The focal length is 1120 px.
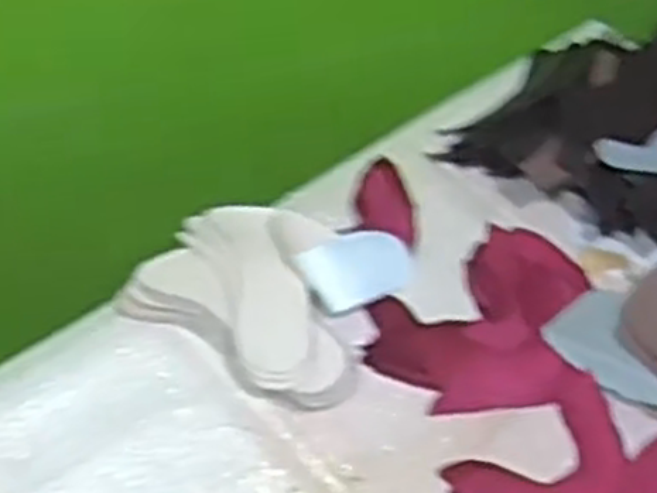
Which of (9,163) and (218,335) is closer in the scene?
(218,335)

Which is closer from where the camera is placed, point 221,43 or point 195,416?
point 195,416

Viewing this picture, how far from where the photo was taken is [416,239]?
2.920 feet

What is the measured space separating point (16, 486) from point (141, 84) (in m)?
1.142

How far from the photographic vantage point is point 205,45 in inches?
70.90

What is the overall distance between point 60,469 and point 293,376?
166mm

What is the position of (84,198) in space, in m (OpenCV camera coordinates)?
(-0.396, -0.079, 1.841)

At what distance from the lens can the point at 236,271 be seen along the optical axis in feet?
2.740

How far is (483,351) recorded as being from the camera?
0.820 metres

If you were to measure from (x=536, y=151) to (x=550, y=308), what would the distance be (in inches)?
5.11

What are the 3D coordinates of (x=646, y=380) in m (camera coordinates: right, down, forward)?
(0.223, 0.094, 0.777)

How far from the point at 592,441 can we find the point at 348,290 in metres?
0.210

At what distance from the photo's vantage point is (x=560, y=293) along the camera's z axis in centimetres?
84.0

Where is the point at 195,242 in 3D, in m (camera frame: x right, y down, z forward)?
(-0.100, -0.004, 0.858)

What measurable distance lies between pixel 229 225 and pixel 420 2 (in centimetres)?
95.7

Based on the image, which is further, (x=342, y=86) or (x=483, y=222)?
(x=342, y=86)

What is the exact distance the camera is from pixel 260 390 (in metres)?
0.798

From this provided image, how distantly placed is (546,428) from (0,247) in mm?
1235

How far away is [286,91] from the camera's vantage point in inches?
70.96

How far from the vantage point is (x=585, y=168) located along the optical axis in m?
0.861

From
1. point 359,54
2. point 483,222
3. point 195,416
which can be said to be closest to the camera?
point 195,416

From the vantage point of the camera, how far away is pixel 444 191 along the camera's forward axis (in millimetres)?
914

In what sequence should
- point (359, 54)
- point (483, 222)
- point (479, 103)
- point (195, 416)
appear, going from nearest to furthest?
point (195, 416)
point (483, 222)
point (479, 103)
point (359, 54)
